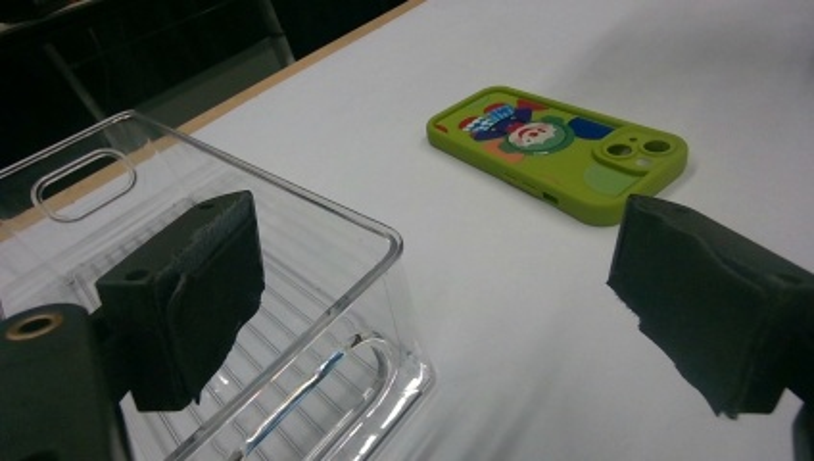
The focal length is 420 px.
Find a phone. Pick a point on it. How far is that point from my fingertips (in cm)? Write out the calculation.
Where the fingertips would meet: pixel (443, 238), depth ≈ 11.2 cm
Phone: pixel (580, 158), depth ≈ 23.5 cm
Ahead = object depth - fingertip depth = 23.5 - 11.2 = 12.3 cm
Right of the fingertips ≈ 8.8 cm
Down from the fingertips ≈ -4.3 cm
Straight-line distance = √(ahead² + right² + down²) = √(12.3² + 8.8² + (-4.3)²) = 15.7 cm
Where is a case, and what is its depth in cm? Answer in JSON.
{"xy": [331, 388], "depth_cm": 17.1}
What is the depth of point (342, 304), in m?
0.108
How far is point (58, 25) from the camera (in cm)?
86.5
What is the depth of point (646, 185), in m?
0.209
